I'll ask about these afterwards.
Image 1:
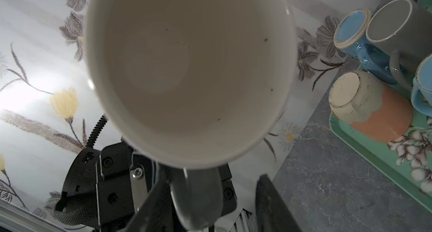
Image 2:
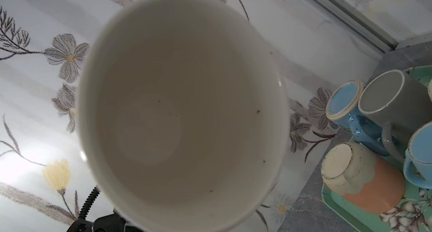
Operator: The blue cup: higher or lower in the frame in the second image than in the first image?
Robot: lower
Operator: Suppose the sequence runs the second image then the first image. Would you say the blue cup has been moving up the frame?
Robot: yes
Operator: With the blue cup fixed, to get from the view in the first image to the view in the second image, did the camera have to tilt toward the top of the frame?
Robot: yes
